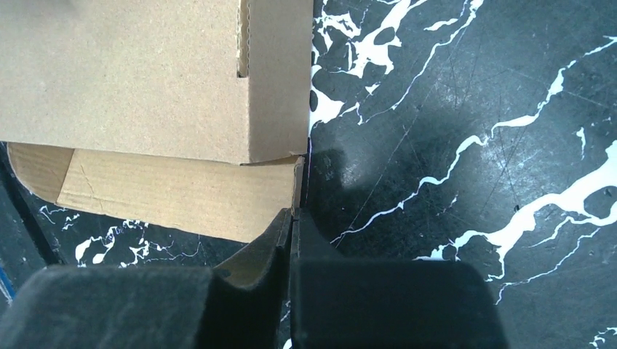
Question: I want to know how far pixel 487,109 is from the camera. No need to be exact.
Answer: It's about 0.13 meters away.

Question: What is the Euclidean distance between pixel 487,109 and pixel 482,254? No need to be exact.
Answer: About 0.06 meters, straight-line.

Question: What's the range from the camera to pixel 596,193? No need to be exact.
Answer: It's roughly 0.12 meters from the lens.

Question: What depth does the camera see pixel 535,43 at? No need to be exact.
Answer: About 0.12 meters.

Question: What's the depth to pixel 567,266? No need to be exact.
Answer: I'd estimate 0.12 meters.

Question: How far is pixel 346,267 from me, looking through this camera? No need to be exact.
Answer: 0.03 meters from the camera.

